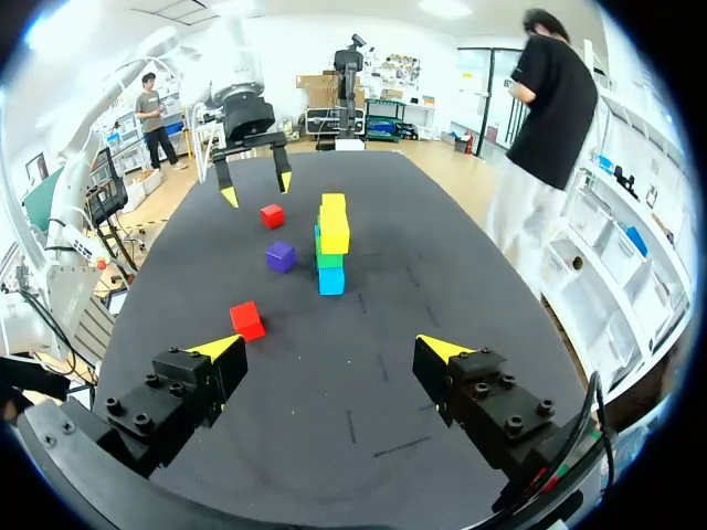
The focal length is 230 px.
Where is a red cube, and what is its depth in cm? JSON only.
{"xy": [244, 315], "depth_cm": 23.5}
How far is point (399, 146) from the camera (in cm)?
356.1
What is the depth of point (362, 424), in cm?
17.9
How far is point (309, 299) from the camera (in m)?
0.292
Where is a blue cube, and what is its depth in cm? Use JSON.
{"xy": [333, 278], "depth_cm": 28.6}
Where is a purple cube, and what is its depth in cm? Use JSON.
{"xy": [281, 254], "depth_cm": 31.1}
